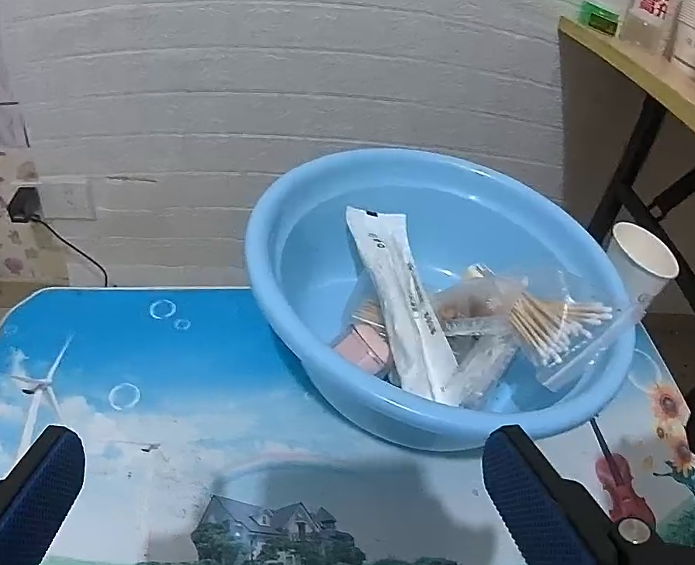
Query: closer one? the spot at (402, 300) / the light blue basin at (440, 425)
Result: light blue basin
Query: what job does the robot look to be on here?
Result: It seems to be sorting small items in or out of a plastic tub on the table.
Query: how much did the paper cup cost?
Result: Can't tell from a photo.
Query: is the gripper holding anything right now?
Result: No, the jaws are empty.
